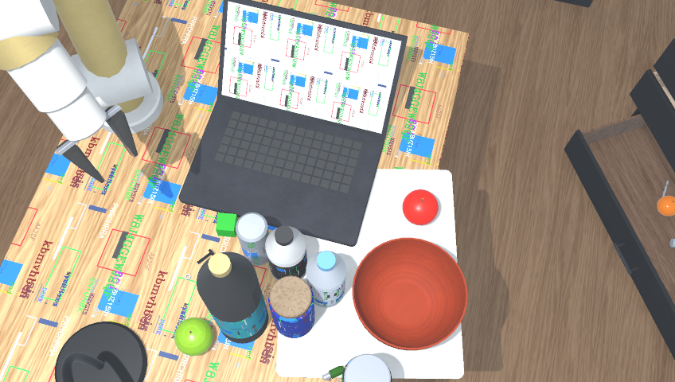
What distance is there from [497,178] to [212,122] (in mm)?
1237

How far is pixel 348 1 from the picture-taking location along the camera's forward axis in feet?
8.70

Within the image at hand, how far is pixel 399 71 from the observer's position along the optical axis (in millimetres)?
1316

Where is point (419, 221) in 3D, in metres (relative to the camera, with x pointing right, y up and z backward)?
(0.148, -0.055, -1.300)

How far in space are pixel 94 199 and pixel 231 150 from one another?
0.27m

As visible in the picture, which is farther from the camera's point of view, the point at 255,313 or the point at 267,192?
the point at 267,192

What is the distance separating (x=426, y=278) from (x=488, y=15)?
5.312ft

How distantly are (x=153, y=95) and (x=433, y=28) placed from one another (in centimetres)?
59.6

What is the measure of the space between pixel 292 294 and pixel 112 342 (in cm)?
34.1

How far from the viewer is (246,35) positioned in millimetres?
1344

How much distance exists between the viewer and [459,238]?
2282 mm

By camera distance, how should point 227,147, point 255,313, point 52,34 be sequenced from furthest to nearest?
point 227,147
point 255,313
point 52,34

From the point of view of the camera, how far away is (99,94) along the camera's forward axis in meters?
1.29

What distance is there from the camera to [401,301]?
127.5cm

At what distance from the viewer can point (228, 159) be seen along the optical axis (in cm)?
137.4

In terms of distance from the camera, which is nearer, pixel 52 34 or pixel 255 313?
pixel 52 34

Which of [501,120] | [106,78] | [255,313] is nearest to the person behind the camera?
[255,313]

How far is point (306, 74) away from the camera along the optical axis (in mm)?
1359

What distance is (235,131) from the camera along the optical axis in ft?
4.59

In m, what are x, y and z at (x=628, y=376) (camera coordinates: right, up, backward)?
(0.856, -0.547, -2.114)

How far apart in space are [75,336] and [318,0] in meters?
0.84

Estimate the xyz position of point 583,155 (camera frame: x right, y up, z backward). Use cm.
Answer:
(78.4, 11.3, -228.6)
